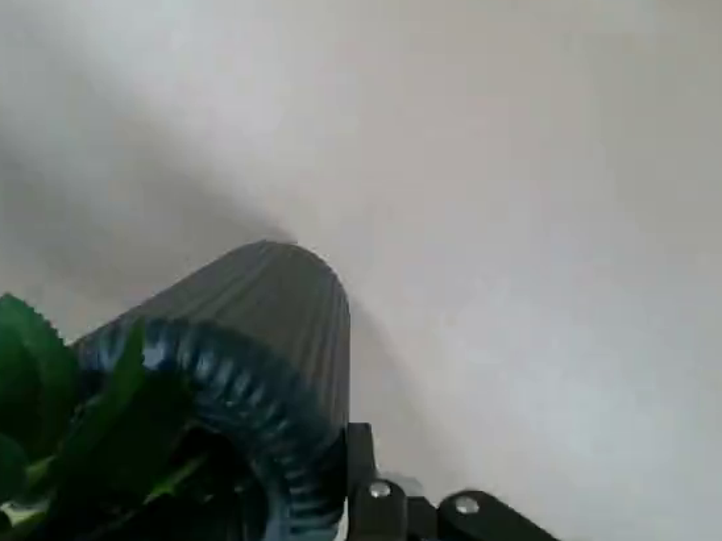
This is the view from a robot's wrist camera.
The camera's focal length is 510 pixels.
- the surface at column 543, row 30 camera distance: 0.369 meters
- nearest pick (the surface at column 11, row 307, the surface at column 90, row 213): The surface at column 11, row 307
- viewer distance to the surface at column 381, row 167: 0.367 meters
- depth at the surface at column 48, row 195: 0.365 meters
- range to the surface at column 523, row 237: 0.368 meters
